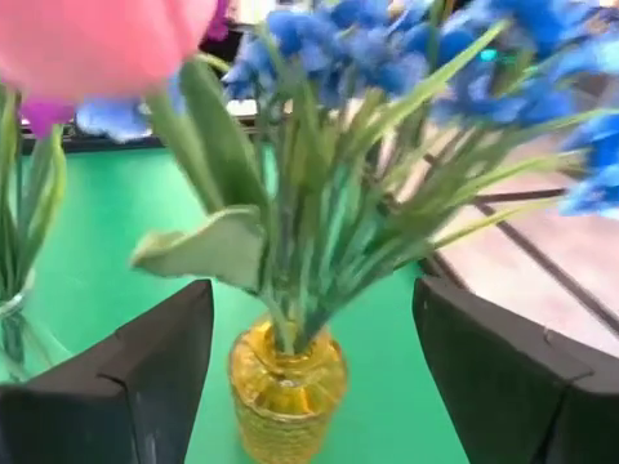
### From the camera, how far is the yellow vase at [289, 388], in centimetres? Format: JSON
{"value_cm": 23.8}

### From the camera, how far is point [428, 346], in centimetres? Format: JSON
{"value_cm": 10.1}

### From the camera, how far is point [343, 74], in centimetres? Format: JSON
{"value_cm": 18.0}

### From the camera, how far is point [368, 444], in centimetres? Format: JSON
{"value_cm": 29.6}

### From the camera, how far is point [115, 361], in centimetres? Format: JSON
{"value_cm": 6.2}

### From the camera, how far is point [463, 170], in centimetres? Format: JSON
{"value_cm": 19.4}

